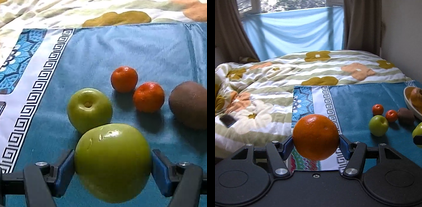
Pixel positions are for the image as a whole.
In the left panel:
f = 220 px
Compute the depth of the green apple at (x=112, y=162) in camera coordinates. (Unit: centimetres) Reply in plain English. The green apple at (x=112, y=162) sits 11.7 centimetres from the camera.
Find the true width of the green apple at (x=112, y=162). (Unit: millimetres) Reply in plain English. Side to side, the width of the green apple at (x=112, y=162) is about 45 millimetres.
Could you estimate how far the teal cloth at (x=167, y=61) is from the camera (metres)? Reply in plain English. The camera sees the teal cloth at (x=167, y=61) at a depth of 0.333 metres.
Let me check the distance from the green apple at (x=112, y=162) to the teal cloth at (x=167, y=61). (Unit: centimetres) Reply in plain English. Measured in 3D, the distance from the green apple at (x=112, y=162) to the teal cloth at (x=167, y=61) is 25.2 centimetres.
